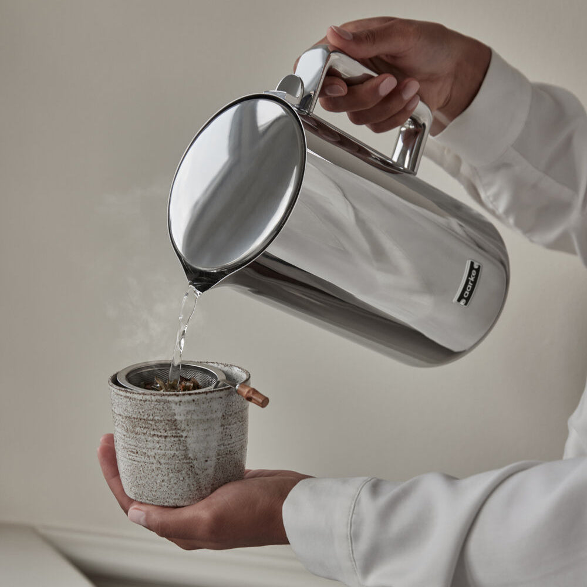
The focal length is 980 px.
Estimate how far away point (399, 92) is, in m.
0.727
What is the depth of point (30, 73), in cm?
92.3
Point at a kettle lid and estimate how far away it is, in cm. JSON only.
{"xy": [236, 185], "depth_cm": 59.2}
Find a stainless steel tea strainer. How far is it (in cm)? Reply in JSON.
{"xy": [189, 372], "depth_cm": 68.2}
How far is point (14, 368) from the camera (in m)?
0.986
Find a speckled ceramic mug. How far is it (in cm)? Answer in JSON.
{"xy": [179, 439], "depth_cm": 61.6}
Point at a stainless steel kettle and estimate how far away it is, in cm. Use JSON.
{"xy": [334, 223], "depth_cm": 60.3}
